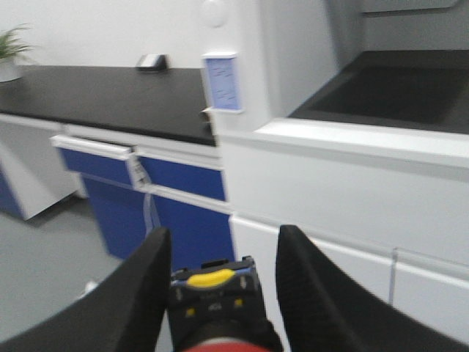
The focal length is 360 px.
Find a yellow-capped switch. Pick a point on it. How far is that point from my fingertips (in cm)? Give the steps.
Where the fingertips would meet: pixel (226, 250), depth ~ 12.0 cm
Yellow-capped switch: pixel (212, 279), depth ~ 11.2 cm
Forward = object depth - fingertip depth = 11.2 - 12.0 = -0.8 cm
Right of the fingertips ~ -0.4 cm
Down from the fingertips ~ 0.7 cm
Straight-line distance = sqrt(forward**2 + right**2 + down**2) = sqrt((-0.8)**2 + (-0.4)**2 + 0.7**2) = 1.1 cm
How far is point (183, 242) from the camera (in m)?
1.32
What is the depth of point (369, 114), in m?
0.75
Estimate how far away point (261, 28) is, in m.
0.66
